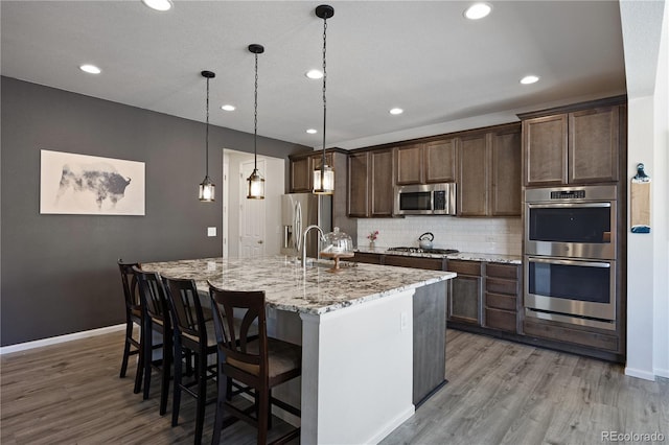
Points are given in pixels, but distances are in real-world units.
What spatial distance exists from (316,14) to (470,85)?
193 cm

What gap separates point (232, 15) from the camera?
240 cm

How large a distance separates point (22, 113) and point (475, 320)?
527 cm

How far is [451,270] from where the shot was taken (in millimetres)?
4312

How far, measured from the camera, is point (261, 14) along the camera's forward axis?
93.7 inches

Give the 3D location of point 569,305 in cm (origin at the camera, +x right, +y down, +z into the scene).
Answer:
(230, 81, 351)

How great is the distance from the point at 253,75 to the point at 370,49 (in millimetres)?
1209

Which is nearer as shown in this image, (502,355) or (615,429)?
(615,429)

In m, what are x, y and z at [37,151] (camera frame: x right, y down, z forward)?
(-3.06, -0.73, 3.68)

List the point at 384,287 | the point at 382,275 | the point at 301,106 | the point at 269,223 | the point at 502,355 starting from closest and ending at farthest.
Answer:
the point at 384,287 < the point at 382,275 < the point at 502,355 < the point at 301,106 < the point at 269,223

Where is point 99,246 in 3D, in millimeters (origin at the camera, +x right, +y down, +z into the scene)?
(-2703, 271, 4121)

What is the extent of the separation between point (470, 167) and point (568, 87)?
4.19 feet

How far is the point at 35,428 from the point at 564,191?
4620 mm

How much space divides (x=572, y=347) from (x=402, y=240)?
2.51 meters

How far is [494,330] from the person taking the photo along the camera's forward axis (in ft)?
13.3

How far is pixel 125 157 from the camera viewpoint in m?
4.31

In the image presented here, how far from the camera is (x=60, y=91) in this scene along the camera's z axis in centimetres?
382

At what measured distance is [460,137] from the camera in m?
4.56

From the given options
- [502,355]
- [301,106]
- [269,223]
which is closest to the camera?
[502,355]

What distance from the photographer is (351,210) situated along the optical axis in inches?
227

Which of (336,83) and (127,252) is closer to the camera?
(336,83)

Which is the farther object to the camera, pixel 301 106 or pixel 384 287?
pixel 301 106

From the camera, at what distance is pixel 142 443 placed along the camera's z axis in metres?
2.10
